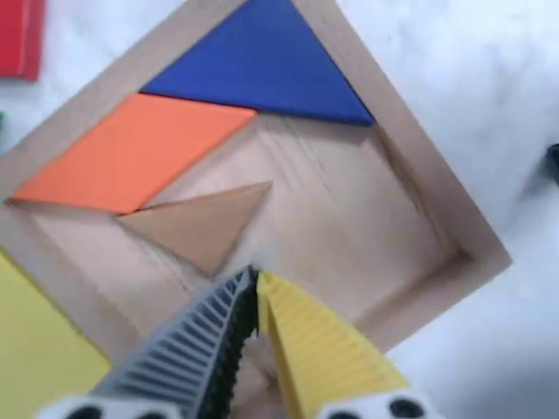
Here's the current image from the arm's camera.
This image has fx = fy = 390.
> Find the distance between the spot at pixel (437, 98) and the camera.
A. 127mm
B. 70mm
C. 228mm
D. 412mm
A
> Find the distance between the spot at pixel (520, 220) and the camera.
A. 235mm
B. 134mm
B
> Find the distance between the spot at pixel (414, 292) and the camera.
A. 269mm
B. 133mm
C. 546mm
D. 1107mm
B
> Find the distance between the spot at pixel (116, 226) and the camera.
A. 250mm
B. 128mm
B
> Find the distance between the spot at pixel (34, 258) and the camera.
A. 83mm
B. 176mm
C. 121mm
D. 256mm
C
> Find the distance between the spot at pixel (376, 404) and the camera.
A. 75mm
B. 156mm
A
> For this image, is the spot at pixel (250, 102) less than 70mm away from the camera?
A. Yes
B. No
B
